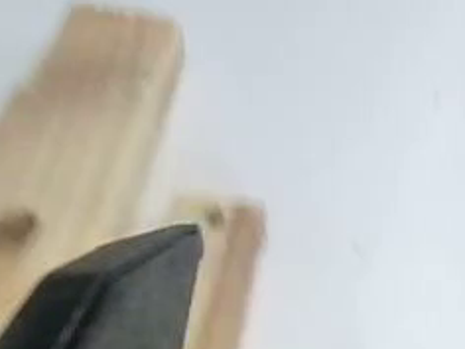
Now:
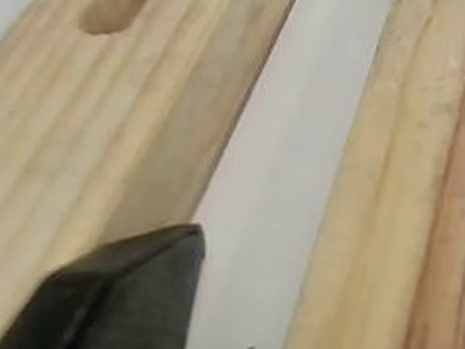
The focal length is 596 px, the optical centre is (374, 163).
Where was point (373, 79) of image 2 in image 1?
out of view
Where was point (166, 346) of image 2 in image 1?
on the gripper
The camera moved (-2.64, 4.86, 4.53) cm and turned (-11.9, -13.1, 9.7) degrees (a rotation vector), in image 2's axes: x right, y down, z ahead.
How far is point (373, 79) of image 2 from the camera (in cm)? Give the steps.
Same point in image 1: out of view, so can't triangulate
Depth by eye ~ 10.8 cm
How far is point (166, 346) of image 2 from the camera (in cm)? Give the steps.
Same point in image 1: it moves with the camera, so can't triangulate
Depth by eye ~ 8.8 cm
